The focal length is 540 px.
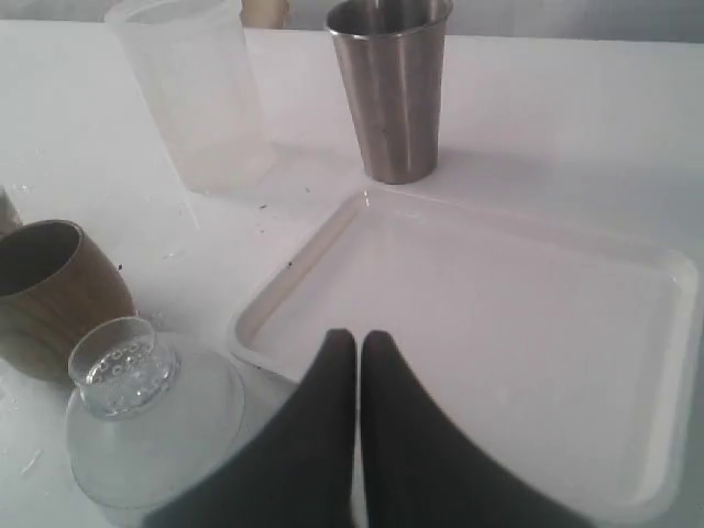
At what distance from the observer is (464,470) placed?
0.224 ft

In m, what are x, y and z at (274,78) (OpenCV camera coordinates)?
(-0.092, -0.195, 0.656)

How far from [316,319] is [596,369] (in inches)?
6.22

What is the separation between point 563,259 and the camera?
34.4 cm

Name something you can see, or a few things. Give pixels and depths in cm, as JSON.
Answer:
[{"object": "cap", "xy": [149, 422], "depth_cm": 22.9}]

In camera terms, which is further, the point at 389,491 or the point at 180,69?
the point at 180,69

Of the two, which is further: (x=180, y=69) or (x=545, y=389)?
(x=180, y=69)

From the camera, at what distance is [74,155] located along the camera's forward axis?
0.57m

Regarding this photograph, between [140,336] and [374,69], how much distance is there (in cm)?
22.2

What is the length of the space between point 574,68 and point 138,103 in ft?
1.62

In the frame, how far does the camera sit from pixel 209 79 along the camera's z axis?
15.90 inches

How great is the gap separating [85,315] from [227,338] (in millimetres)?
77

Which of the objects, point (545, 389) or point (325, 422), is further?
point (545, 389)

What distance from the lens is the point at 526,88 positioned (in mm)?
533

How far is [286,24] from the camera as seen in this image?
0.81m

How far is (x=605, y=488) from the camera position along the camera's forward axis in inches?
9.16

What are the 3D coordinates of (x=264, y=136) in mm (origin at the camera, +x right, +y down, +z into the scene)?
(-76, -91, 476)

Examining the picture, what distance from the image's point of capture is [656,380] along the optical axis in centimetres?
26.9
